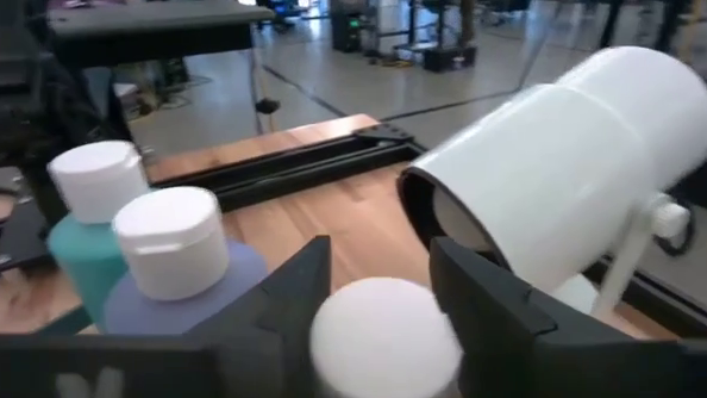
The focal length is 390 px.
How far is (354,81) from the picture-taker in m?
3.88

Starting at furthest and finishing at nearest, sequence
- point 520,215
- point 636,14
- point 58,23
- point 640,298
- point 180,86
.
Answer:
1. point 180,86
2. point 636,14
3. point 58,23
4. point 640,298
5. point 520,215

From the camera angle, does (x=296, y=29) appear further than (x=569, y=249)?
Yes

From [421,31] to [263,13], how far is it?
13.451ft

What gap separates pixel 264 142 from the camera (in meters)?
0.55

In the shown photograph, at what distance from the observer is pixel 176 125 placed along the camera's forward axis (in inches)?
119.14

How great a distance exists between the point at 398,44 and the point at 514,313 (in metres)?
4.70

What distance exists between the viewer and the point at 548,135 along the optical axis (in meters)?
0.20

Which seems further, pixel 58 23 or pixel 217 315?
pixel 58 23

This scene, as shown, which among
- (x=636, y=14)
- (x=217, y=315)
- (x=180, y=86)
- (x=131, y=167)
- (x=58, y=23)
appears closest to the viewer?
(x=217, y=315)

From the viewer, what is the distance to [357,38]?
15.501ft

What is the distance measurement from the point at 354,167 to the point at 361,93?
10.670 ft

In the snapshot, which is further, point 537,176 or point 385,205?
point 385,205

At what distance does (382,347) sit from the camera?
0.07 m

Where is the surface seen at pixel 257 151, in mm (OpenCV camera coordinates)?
(-131, -64, 527)

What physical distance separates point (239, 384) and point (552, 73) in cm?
423.6

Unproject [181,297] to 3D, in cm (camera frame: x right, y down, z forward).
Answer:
(-4.8, 2.7, 10.5)

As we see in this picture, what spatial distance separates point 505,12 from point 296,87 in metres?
3.00

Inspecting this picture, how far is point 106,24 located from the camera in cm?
63.1

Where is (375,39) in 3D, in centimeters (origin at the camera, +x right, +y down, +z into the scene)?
(25.4, -183.7, 450.1)

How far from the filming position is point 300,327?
68 mm

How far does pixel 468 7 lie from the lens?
13.635 feet

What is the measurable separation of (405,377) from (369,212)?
0.33m
